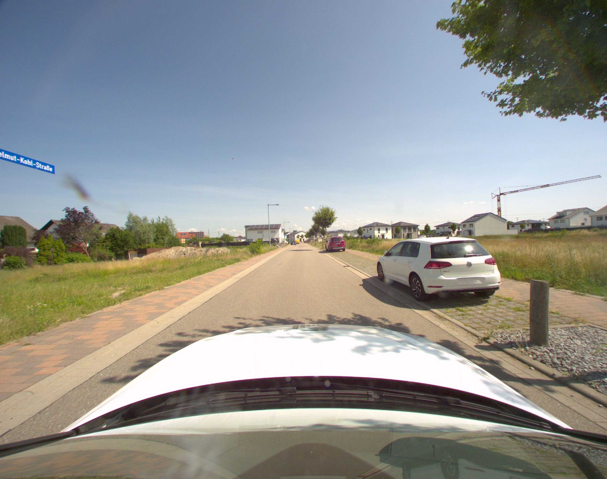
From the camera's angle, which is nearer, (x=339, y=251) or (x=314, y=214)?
(x=339, y=251)

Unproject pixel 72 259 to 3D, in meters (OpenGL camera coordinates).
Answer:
(-31.85, -2.80, -30.75)

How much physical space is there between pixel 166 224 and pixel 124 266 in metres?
48.6

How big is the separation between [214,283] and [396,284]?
6.08m

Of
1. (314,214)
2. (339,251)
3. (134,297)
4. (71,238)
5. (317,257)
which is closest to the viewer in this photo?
(134,297)

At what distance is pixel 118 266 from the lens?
64.1 feet

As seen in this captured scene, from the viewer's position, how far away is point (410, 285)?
19.4ft

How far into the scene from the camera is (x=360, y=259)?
591 inches

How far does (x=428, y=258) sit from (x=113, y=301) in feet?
24.8

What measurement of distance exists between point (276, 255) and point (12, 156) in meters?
19.2

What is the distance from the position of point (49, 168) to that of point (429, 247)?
765 cm

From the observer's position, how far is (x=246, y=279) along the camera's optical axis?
894 cm

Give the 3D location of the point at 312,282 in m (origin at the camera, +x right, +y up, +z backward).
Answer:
(0.15, -1.54, -8.08)

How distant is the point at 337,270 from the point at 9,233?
56.9 meters

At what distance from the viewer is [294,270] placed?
11489mm

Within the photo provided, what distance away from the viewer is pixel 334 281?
822cm

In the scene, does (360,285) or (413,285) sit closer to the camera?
(413,285)

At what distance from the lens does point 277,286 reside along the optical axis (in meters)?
7.49

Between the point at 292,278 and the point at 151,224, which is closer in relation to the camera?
the point at 292,278

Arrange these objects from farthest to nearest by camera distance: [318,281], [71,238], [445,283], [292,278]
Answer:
[71,238] > [292,278] > [318,281] > [445,283]

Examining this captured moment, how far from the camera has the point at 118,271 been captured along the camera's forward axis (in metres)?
19.6

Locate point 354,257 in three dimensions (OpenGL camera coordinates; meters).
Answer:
(3.56, -1.44, -17.36)

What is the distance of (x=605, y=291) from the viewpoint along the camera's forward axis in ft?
16.1
